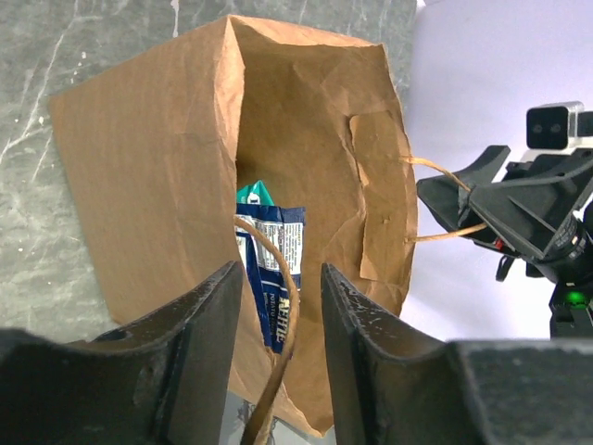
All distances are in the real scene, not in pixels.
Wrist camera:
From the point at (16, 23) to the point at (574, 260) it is 56.5 cm.
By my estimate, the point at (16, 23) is 33.6 cm from the camera.
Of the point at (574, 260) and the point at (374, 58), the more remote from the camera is the point at (574, 260).
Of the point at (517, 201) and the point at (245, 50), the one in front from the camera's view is the point at (245, 50).
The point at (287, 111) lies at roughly 33.0 cm from the camera.
